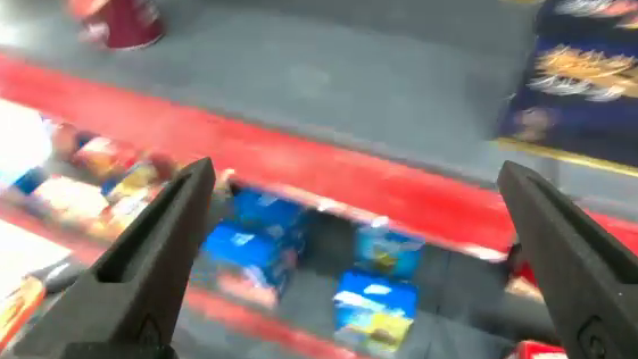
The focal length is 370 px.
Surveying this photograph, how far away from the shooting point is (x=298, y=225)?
58.6 cm

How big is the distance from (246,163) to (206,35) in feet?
0.467

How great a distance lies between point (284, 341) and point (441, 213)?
0.462m

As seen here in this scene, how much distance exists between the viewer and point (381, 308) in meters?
0.458

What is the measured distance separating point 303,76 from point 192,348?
0.534m

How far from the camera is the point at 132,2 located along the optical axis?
0.974ft

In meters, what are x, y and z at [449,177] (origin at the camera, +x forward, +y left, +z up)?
(0.214, -0.077, 0.001)

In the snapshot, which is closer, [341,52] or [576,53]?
[576,53]

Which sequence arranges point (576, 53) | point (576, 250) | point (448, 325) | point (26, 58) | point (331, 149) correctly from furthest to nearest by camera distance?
point (448, 325) > point (26, 58) > point (331, 149) > point (576, 53) > point (576, 250)

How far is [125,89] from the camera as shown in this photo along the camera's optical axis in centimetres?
28.0

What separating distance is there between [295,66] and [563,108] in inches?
7.29

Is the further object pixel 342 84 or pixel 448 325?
pixel 448 325

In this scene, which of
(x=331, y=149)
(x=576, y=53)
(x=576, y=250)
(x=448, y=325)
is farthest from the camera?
(x=448, y=325)

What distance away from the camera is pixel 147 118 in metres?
0.279

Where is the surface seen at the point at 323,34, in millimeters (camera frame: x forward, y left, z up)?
(322, -4, 126)

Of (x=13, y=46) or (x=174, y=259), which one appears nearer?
(x=174, y=259)

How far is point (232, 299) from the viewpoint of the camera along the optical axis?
0.590 metres

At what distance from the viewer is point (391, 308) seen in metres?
0.455

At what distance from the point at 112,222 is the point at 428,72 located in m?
0.558

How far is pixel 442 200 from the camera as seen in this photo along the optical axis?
8.53 inches

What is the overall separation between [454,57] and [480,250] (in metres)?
0.156

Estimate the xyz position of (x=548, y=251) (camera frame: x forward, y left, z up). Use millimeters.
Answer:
(92, -59, -19)

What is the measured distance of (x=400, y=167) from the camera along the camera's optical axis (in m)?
0.221
